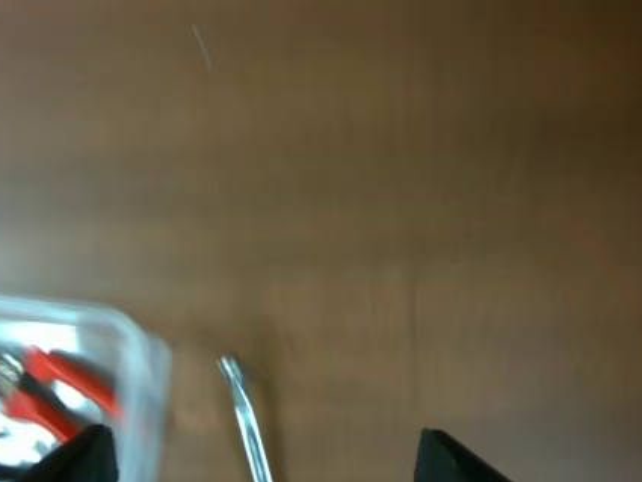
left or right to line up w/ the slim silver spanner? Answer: left
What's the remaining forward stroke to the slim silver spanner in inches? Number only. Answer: 6.5
